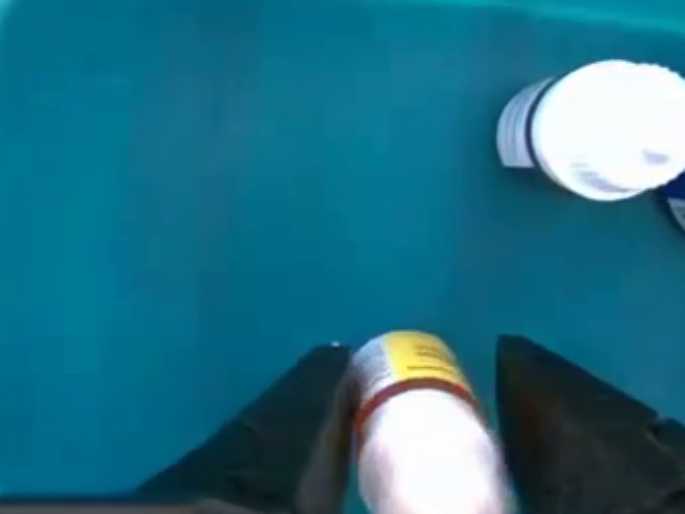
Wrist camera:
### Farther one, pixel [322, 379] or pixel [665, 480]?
pixel [322, 379]

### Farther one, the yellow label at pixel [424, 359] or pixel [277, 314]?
pixel [277, 314]

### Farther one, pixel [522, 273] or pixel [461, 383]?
pixel [522, 273]

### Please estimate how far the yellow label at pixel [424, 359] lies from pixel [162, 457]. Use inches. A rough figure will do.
2 inches

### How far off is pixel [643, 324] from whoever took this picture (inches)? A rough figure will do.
5 inches

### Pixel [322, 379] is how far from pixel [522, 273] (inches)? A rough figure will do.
2 inches

